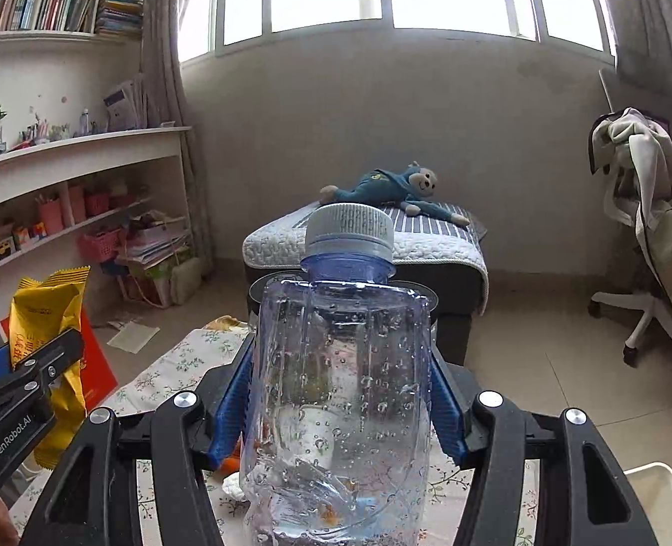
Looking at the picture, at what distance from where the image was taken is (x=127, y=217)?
115.4 centimetres

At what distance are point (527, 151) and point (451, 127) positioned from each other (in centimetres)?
31.8

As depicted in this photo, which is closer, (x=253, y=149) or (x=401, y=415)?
(x=401, y=415)

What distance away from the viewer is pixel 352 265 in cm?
10.9

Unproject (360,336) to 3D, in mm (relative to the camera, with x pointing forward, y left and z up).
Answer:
(87, -7, -18)

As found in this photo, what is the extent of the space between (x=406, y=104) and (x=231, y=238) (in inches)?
38.38

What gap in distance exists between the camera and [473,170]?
3.428ft

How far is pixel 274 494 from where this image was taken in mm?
76

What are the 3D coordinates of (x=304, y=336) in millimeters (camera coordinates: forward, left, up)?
(89, 9, -19)

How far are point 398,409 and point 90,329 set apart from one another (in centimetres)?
92.0

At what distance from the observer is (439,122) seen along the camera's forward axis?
1005 mm

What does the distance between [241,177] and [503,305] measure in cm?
122.0

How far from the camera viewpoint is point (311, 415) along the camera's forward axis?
0.08 metres

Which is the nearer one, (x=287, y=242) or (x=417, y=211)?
(x=287, y=242)

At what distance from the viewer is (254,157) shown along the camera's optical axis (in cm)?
122.2

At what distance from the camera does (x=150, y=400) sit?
390 millimetres

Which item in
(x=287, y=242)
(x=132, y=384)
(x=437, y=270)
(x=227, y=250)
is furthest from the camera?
(x=227, y=250)
